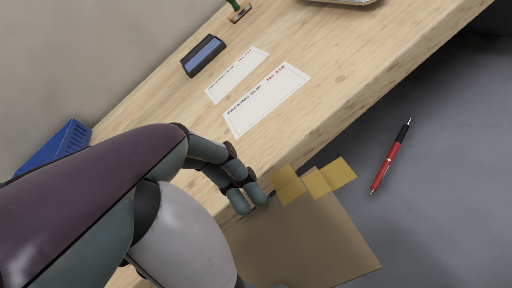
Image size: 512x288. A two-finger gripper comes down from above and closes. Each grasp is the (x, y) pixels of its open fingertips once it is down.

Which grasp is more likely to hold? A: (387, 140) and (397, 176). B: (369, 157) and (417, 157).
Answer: B

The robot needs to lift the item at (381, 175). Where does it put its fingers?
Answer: [[379, 151], [404, 158]]

